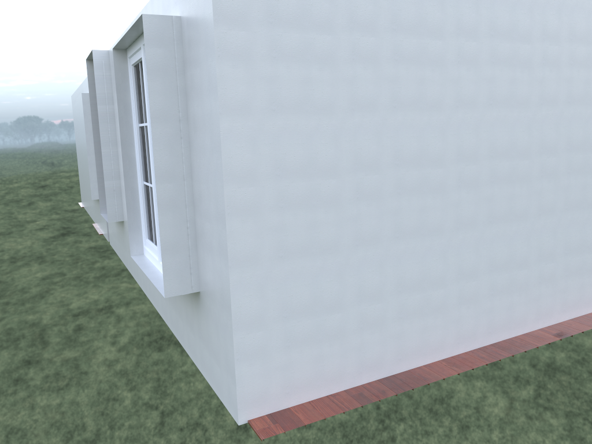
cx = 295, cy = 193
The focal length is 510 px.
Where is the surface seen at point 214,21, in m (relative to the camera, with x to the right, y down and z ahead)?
(-0.47, -1.00, 2.97)

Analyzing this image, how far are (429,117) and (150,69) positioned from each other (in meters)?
2.01

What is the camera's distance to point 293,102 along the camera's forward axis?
3246 mm

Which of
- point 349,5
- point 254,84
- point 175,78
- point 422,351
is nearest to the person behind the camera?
point 254,84

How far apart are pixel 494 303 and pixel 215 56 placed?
300 centimetres

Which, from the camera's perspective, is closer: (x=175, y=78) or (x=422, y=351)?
(x=175, y=78)

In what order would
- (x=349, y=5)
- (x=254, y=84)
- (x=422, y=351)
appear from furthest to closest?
(x=422, y=351), (x=349, y=5), (x=254, y=84)

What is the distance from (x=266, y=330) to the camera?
3312 millimetres

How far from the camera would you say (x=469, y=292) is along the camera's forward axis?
410 cm

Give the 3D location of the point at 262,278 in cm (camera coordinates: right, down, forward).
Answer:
(-21, 55, 326)

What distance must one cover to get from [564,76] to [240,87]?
9.70 feet

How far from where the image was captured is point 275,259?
3.29 metres

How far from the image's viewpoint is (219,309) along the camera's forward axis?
3.42 meters

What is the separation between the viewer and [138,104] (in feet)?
15.9

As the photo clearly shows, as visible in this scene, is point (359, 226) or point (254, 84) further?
point (359, 226)

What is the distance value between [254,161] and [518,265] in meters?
2.57

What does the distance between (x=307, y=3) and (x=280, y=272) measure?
1719 millimetres

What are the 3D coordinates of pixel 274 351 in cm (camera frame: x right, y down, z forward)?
(-14, 104, 335)

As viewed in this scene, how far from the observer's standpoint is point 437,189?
3.85 metres

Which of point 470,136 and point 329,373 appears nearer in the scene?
point 329,373

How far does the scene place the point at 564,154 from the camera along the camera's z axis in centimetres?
447

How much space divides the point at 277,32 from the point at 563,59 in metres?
2.68

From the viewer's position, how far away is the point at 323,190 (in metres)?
3.41
